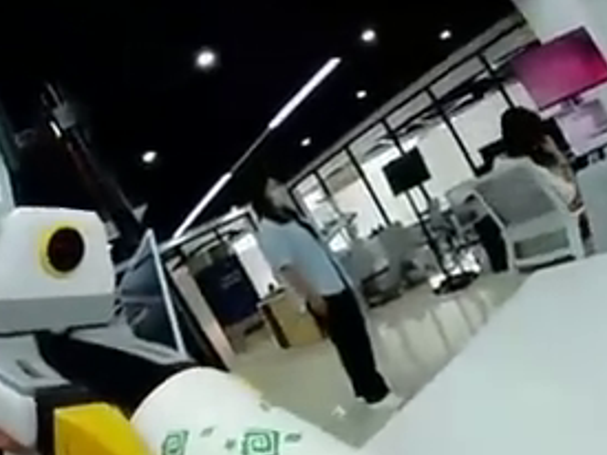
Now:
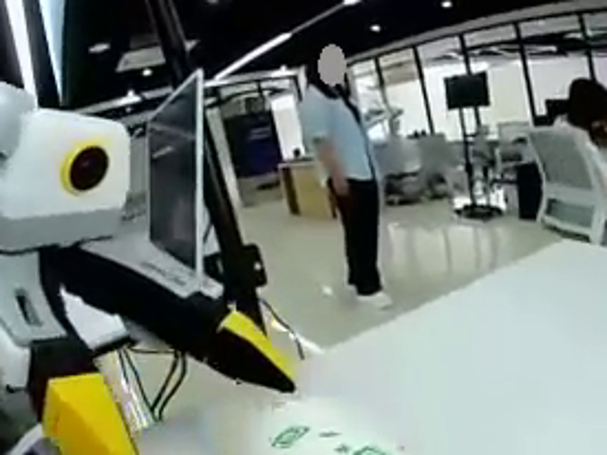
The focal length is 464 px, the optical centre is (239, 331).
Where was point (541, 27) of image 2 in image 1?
[451, 81]
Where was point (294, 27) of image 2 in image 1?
[232, 166]
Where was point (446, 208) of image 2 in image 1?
[426, 291]
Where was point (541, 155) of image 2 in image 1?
[493, 204]
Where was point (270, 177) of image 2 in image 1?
[253, 319]
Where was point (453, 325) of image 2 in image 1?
[457, 392]
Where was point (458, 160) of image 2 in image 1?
[420, 241]
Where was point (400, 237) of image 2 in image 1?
[392, 335]
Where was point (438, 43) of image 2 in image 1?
[365, 136]
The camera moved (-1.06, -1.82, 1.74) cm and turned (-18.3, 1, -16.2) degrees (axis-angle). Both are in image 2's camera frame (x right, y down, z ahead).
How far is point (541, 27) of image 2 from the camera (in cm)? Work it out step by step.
Same point in image 1: (451, 81)
Lens distortion: too large to triangulate
Estimated depth ≈ 340.3 cm
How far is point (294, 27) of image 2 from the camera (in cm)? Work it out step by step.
Same point in image 1: (232, 166)
Lens distortion: too large to triangulate
Estimated depth ≈ 425.2 cm
